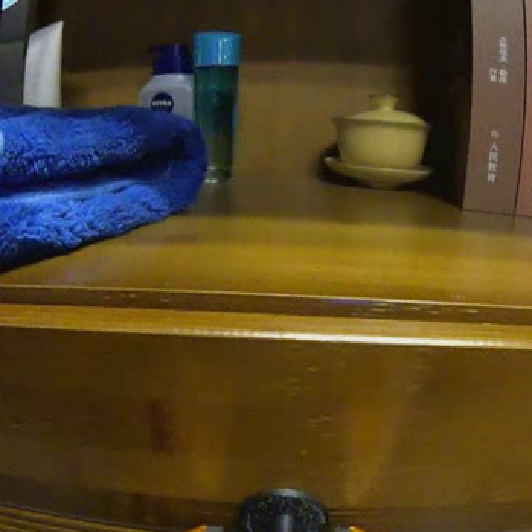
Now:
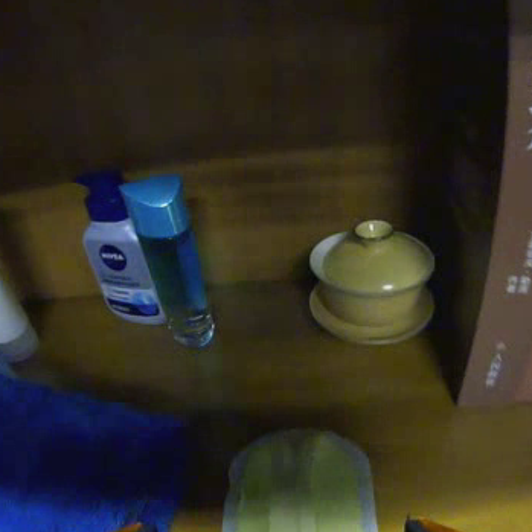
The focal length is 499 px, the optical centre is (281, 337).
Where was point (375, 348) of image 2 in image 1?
[390, 190]
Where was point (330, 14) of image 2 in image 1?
out of view
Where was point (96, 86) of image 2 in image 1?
[183, 2]
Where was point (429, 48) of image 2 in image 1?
[430, 5]
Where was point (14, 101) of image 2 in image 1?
[114, 6]
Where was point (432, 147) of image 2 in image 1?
[431, 74]
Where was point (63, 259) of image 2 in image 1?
hidden
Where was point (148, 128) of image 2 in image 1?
hidden
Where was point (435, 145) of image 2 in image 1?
[433, 73]
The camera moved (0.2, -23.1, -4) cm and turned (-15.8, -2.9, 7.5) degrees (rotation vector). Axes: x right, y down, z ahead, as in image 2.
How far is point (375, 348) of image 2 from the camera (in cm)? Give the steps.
Same point in image 1: (390, 190)
Lens distortion: too large to triangulate
Depth ≈ 33.9 cm
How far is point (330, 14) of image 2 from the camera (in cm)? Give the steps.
Same point in image 1: out of view, so can't triangulate
Depth ≈ 26.0 cm
